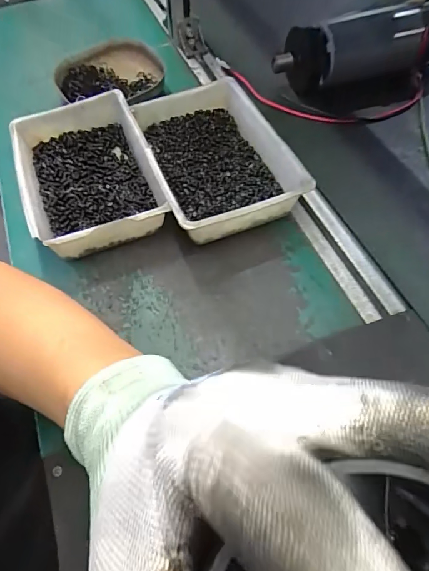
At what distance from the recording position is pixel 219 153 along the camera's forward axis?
1.506 feet

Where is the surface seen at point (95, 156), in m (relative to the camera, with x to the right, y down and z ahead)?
(-0.147, -0.159, 0.465)

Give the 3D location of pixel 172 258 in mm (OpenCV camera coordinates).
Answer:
(-45, -29, 408)

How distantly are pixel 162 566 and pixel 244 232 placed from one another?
34.0cm

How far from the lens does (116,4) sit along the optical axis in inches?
27.11

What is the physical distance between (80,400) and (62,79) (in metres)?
0.51

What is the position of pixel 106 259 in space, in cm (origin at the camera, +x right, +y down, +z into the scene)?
(-11.5, -2.8, 41.1)

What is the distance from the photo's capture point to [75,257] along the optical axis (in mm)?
404

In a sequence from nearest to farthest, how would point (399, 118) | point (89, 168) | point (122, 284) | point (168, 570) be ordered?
1. point (168, 570)
2. point (122, 284)
3. point (89, 168)
4. point (399, 118)

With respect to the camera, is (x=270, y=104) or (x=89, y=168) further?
(x=270, y=104)

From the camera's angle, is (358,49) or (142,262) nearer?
(142,262)

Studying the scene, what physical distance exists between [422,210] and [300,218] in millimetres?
138

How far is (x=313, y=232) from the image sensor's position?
0.42 meters

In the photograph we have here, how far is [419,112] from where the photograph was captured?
0.52 metres

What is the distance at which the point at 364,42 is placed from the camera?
48.4 cm

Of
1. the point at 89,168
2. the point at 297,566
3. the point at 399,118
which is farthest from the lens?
the point at 399,118

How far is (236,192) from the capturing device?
424 mm

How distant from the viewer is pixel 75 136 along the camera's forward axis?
46.8 cm

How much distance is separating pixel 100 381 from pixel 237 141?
0.37m

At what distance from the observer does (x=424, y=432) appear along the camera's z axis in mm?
98

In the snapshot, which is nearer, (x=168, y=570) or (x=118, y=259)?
(x=168, y=570)

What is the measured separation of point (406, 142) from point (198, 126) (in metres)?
0.26

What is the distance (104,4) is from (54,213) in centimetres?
53.7
